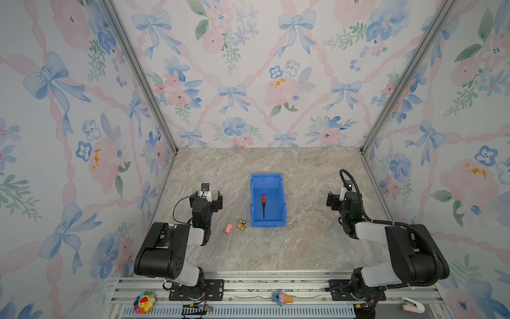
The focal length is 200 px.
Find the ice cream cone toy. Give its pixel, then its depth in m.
(281, 298), 0.712 m
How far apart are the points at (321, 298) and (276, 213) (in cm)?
37.7
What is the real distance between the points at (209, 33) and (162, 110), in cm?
47.1
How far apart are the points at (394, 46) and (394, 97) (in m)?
0.233
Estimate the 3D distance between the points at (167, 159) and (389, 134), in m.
1.250
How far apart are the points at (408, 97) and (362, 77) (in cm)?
22.6
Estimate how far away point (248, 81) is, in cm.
93.8
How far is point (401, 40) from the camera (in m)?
0.796
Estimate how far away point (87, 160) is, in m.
0.611
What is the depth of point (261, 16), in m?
0.752
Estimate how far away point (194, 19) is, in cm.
74.7
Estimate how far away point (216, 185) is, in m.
1.062
